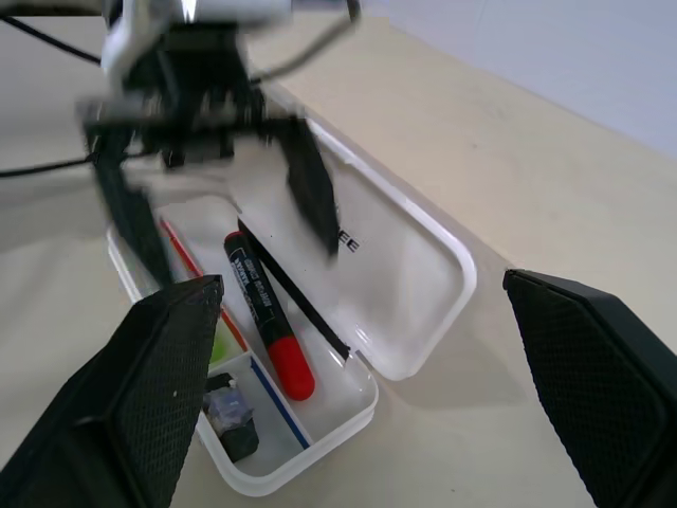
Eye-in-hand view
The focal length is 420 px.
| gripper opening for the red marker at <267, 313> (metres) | 0.02 |
